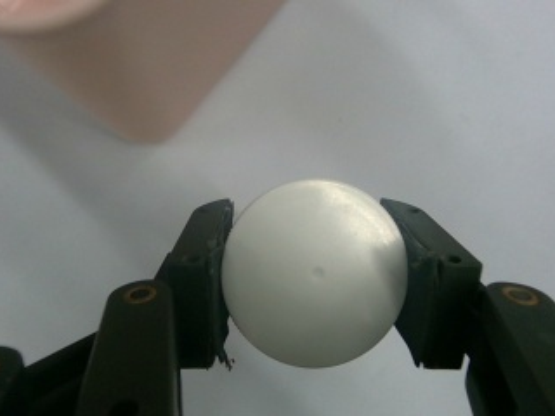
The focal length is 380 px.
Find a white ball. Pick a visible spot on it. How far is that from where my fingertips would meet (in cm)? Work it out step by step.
Where the fingertips would meet: pixel (303, 229), depth ≈ 11.2 cm
White ball: pixel (313, 273), depth ≈ 8.1 cm
Ahead = object depth − fingertip depth = 8.1 − 11.2 = -3.1 cm
Right of the fingertips ≈ 0.0 cm
Down from the fingertips ≈ 0.8 cm
Total distance = √(ahead² + right² + down²) = √((-3.1)² + 0.0² + 0.8²) = 3.2 cm
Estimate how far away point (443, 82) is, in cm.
22.6
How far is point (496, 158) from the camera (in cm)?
22.6
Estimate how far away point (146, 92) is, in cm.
20.7
